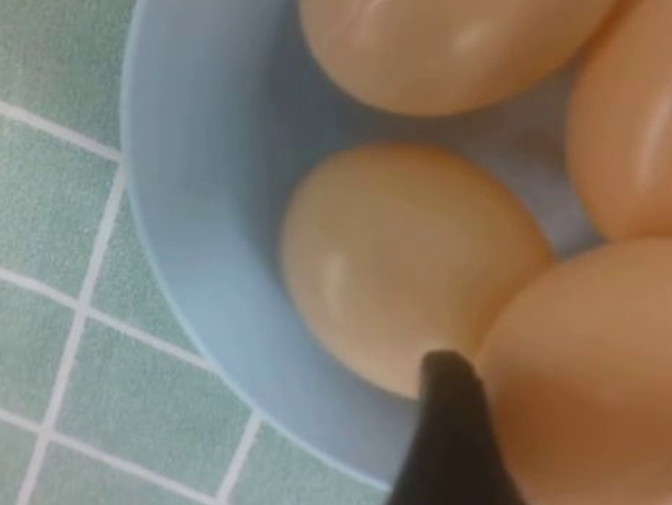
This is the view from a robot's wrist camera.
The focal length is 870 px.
farther item, the egg at pixel 641,402 vs the point at 423,315: The point at 423,315.
depth at the point at 615,61: 0.130 m.
distance from camera to the point at 369,442: 0.157 m.
the point at 81,25 range from camera: 0.177 m.
the point at 325,115 z-depth: 0.170 m.
measured depth of the point at 505,252: 0.143 m.
the point at 541,203 depth from viewpoint: 0.171 m.
